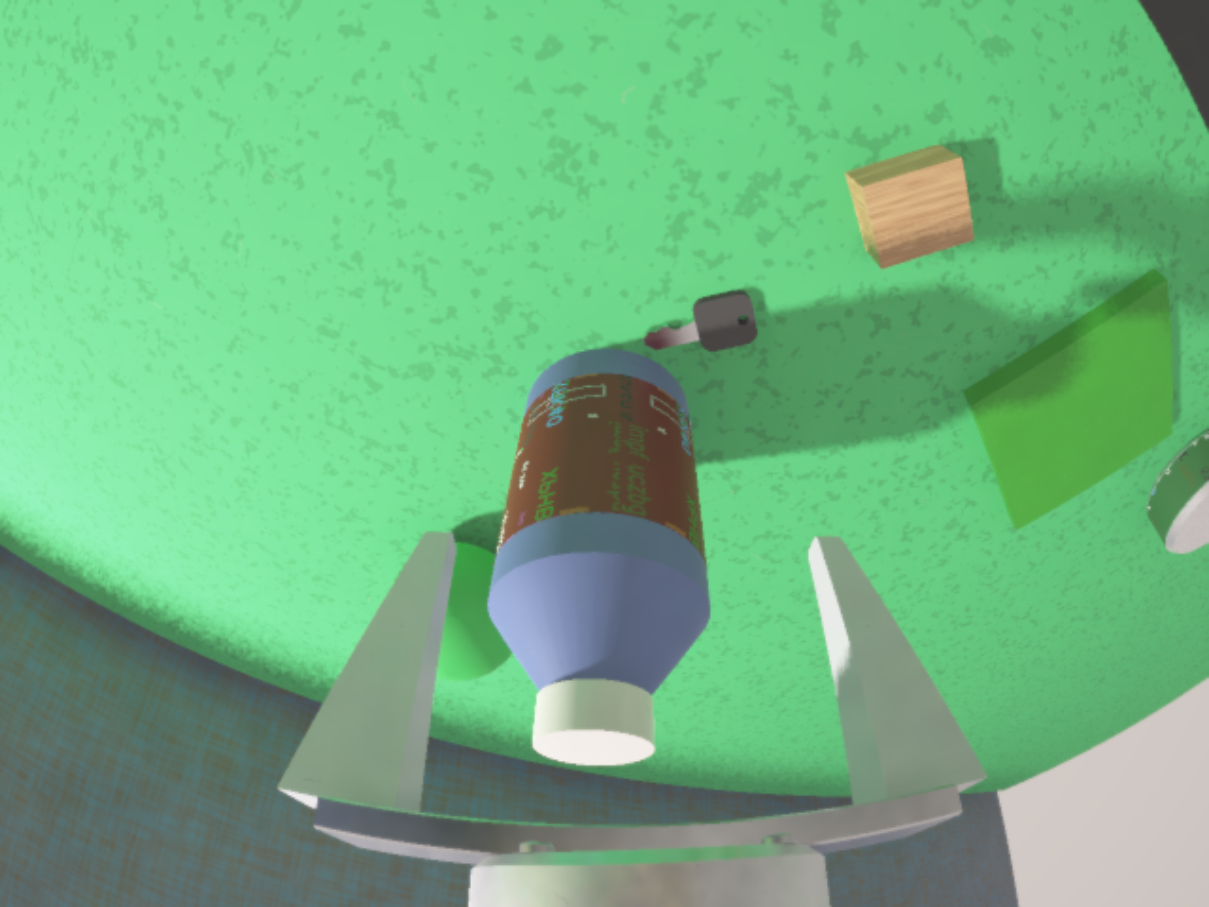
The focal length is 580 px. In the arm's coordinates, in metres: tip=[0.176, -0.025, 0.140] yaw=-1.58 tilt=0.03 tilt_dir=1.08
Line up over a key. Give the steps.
Key: pixel (711, 324)
Going straight down, the gripper lands at: (633, 332)
Error right in the picture: about 0.026 m
Error up in the picture: about 0.007 m
Picture right, in the arm's axes = (cos(yaw), sin(yaw)) = (cos(-1.58), sin(-1.58)) = (-0.009, -1.000)
Picture up, in the arm's axes = (-sin(yaw), cos(yaw)) = (1.000, -0.009)
Move = error right * picture right + error up * picture up = 0.026 * (-0.009, -1.000) + 0.007 * (1.000, -0.009) = (0.007, -0.026) m
Goal = tip + move = (0.176, -0.025) + (0.007, -0.026) = (0.183, -0.051) m
Distance to move = sqrt(0.007^2 + (-0.026)^2) = 0.027 m
Lined up to begin with (within 0.02 m)? 0.027 >= 0.02, so no
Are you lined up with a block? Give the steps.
Block: pixel (911, 205)
Going straight down, the gripper lands at: (633, 332)
Error right in the picture: about 0.079 m
Error up in the picture: about 0.062 m
Picture right, in the arm's axes = (cos(yaw), sin(yaw)) = (cos(-1.58), sin(-1.58)) = (-0.009, -1.000)
Picture up, in the arm's axes = (-sin(yaw), cos(yaw)) = (1.000, -0.009)
Move = error right * picture right + error up * picture up = 0.079 * (-0.009, -1.000) + 0.062 * (1.000, -0.009) = (0.061, -0.080) m
Goal = tip + move = (0.176, -0.025) + (0.061, -0.080) = (0.237, -0.105) m
Distance to move = sqrt(0.061^2 + (-0.080)^2) = 0.101 m
Lined up (within 0.02 m)? 0.101 >= 0.02, so no
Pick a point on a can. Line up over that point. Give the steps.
Can: pixel (1183, 497)
Going straight down, the gripper lands at: (633, 332)
Error right in the picture: about 0.320 m
Error up in the picture: about -0.049 m
Picture right, in the arm's axes = (cos(yaw), sin(yaw)) = (cos(-1.58), sin(-1.58)) = (-0.009, -1.000)
Picture up, in the arm's axes = (-sin(yaw), cos(yaw)) = (1.000, -0.009)
Move = error right * picture right + error up * picture up = 0.320 * (-0.009, -1.000) + (-0.049) * (1.000, -0.009) = (-0.052, -0.320) m
Goal = tip + move = (0.176, -0.025) + (-0.052, -0.320) = (0.124, -0.345) m
Distance to move = sqrt((-0.052)^2 + (-0.320)^2) = 0.324 m
Lined up to begin with (within 0.02 m)? 0.324 >= 0.02, so no
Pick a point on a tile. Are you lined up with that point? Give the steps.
Tile: pixel (1079, 401)
Going straight down, the gripper lands at: (633, 332)
Error right in the picture: about 0.198 m
Error up in the picture: about -0.006 m
Picture right, in the arm's axes = (cos(yaw), sin(yaw)) = (cos(-1.58), sin(-1.58)) = (-0.009, -1.000)
Picture up, in the arm's axes = (-sin(yaw), cos(yaw)) = (1.000, -0.009)
Move = error right * picture right + error up * picture up = 0.198 * (-0.009, -1.000) + (-0.006) * (1.000, -0.009) = (-0.008, -0.198) m
Goal = tip + move = (0.176, -0.025) + (-0.008, -0.198) = (0.168, -0.223) m
Distance to move = sqrt((-0.008)^2 + (-0.198)^2) = 0.198 m
Lined up (within 0.02 m)? 0.198 >= 0.02, so no
